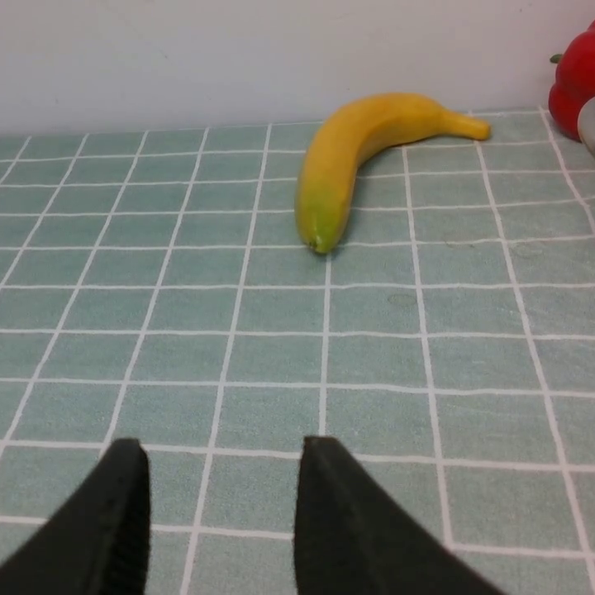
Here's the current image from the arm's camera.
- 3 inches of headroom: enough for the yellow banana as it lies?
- yes
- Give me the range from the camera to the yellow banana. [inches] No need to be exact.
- 18 inches
